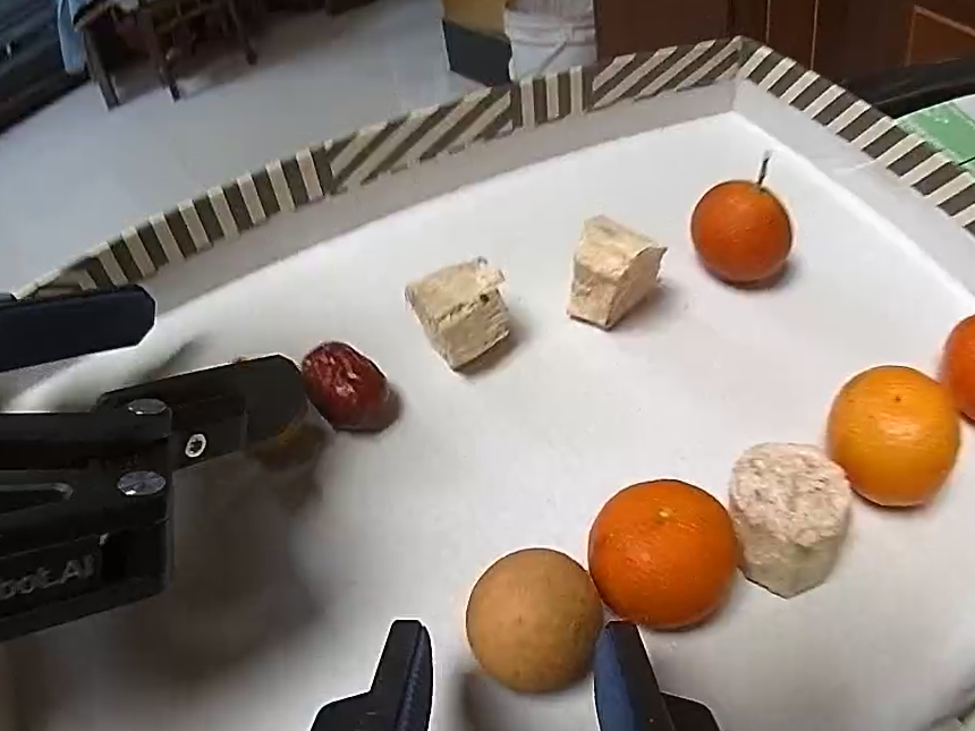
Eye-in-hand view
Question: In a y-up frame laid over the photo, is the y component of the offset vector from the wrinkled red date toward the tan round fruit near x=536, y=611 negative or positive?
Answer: negative

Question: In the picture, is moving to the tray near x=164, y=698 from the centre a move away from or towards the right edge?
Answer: away from

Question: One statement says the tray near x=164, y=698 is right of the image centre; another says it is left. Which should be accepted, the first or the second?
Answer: the second

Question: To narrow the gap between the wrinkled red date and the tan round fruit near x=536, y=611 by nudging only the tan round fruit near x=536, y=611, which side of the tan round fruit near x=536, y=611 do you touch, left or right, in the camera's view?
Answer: right

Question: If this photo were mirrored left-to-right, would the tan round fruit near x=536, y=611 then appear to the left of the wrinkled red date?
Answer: yes

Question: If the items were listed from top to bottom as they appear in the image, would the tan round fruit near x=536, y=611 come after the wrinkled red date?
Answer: yes

